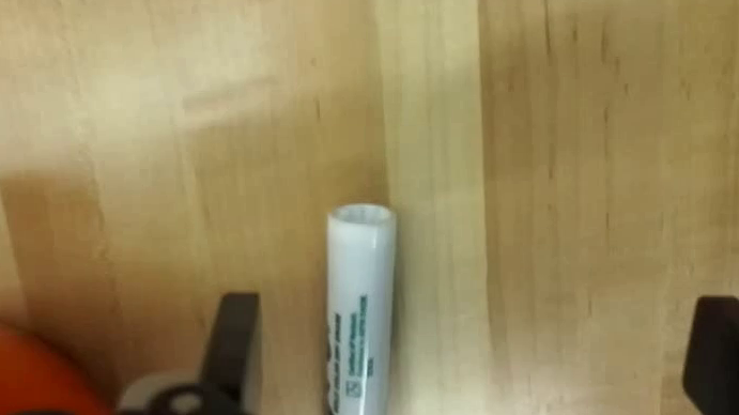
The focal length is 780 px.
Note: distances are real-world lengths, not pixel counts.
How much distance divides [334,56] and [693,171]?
10.5 centimetres

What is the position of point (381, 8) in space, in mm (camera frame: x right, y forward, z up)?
(3, 205, 52)

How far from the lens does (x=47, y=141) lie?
0.682ft

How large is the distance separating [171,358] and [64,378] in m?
0.035

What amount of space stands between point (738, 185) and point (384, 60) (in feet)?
0.349

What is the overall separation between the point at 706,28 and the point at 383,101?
87 millimetres

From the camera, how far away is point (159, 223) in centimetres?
21.6

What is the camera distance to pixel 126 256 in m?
0.218

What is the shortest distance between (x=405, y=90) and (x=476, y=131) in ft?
0.074

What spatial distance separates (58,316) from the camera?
0.221 metres

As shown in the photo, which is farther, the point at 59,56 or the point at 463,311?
the point at 463,311

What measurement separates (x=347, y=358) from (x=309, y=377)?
2.5 cm

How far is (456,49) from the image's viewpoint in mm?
210

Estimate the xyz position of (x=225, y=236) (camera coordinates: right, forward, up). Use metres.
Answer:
(-0.041, 0.219, -0.008)

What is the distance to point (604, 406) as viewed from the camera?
24.3cm

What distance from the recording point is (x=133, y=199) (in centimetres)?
21.4

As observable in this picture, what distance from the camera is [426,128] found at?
215mm

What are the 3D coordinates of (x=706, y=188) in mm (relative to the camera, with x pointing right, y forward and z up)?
(94, 226, 5)

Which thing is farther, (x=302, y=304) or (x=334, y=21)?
(x=302, y=304)

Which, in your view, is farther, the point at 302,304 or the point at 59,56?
the point at 302,304

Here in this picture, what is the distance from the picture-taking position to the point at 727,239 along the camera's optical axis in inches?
9.08
